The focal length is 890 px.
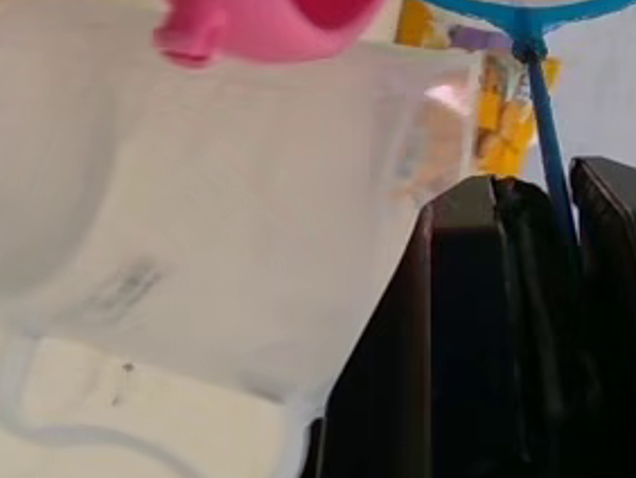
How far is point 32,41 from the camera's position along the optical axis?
0.705 ft

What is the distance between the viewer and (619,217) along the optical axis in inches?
2.73

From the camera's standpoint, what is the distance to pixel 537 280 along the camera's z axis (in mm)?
73

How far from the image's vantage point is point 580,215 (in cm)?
7.8

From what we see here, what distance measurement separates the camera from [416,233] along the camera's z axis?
0.073 meters

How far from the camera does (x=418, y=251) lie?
0.234 ft

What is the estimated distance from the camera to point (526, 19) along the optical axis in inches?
5.54

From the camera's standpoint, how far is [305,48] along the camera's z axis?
0.164 meters

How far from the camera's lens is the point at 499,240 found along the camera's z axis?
0.232ft
